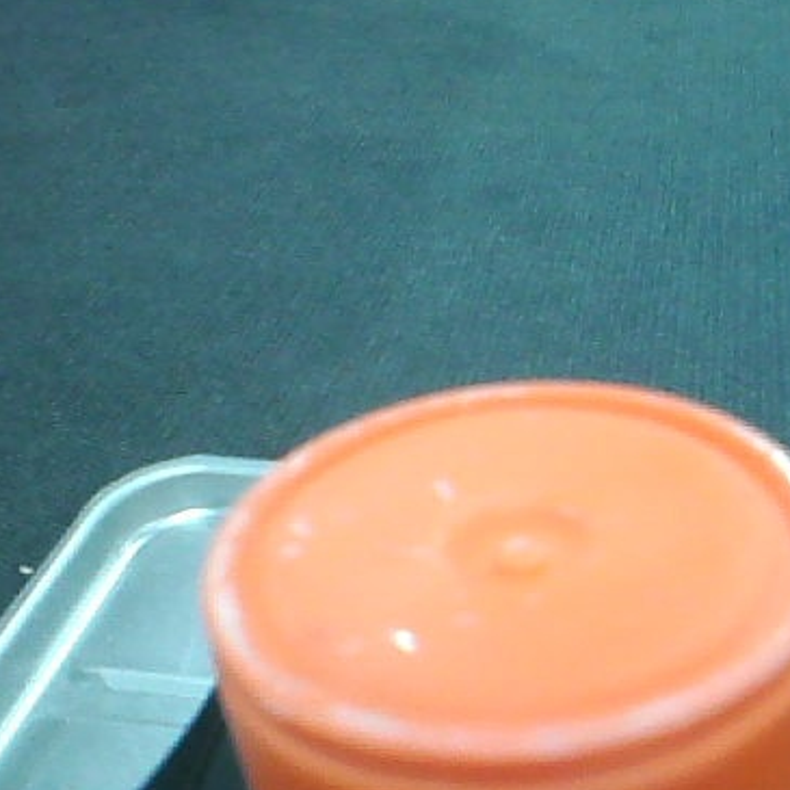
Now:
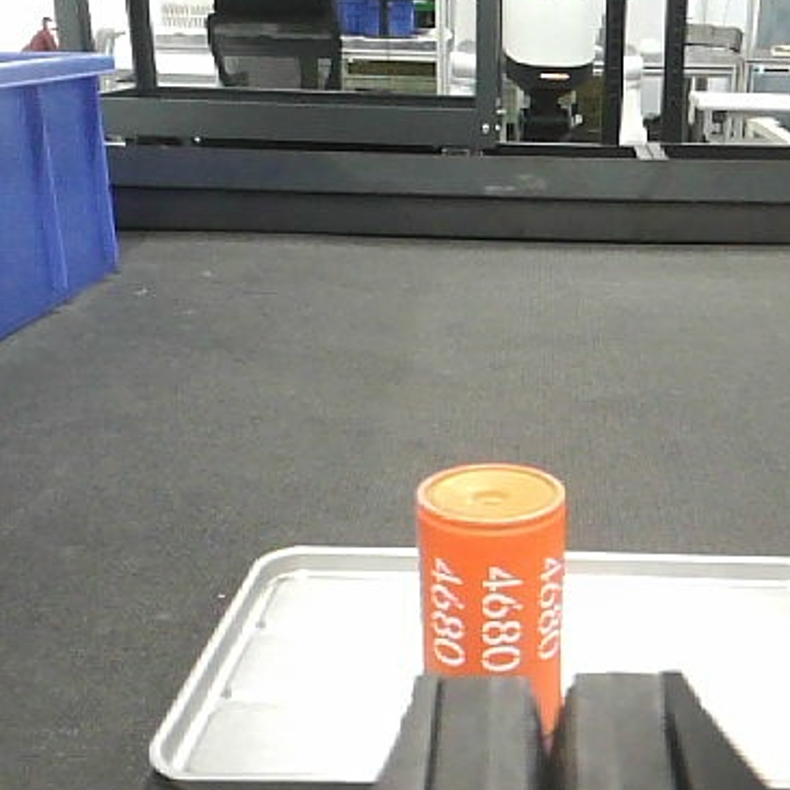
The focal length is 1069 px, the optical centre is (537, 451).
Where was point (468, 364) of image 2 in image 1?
[608, 32]
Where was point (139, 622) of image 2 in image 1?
out of view
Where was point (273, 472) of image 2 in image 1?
[229, 252]
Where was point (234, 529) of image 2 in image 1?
[116, 384]
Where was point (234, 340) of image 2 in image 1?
[241, 0]
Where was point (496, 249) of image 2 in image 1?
out of view
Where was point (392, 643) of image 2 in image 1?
hidden
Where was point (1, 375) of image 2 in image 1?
out of view
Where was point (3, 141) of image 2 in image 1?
out of view
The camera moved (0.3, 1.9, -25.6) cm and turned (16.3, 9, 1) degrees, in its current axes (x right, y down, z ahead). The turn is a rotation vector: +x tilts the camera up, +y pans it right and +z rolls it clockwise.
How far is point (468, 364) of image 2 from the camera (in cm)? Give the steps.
In image 1: (608, 32)
Lens distortion: small
Without the rotation = (608, 32) rotated by (-16.3, -9, -1) degrees = (435, 356)
Disparity in x = 435 - 468 = -33 px
Pixels from centre = 435 - 537 = -102 px
Depth = (focal length · move right - pixels from centre · move ahead) / disparity = (1069 · 0.3 - (-102) · (-25.6)) / (-33) = (320.7 - 2611.2) / (-33) = -2290.5 / (-33) = 69.4 cm
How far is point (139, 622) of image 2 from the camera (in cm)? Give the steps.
In image 1: out of view, so can't triangulate
Depth ≈ 40.3 cm
